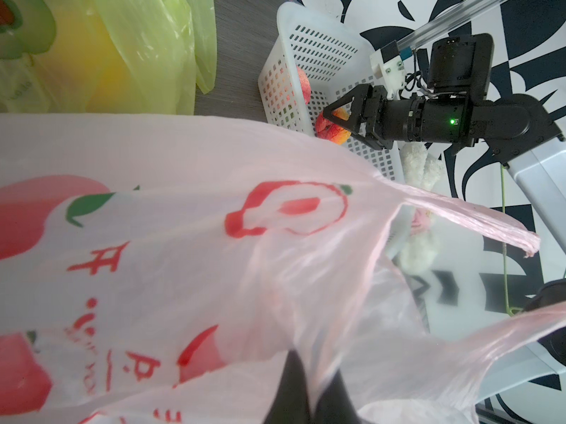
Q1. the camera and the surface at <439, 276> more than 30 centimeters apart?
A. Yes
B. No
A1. A

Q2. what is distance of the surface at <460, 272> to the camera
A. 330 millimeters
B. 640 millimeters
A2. B

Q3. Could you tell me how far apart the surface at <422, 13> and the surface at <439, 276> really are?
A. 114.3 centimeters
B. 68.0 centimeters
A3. B

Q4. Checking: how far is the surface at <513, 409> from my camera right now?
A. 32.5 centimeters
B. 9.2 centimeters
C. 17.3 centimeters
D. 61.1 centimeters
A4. D

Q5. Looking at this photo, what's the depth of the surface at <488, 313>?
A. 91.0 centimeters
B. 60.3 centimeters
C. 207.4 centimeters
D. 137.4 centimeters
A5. B

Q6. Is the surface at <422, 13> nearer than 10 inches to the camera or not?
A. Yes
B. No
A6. B

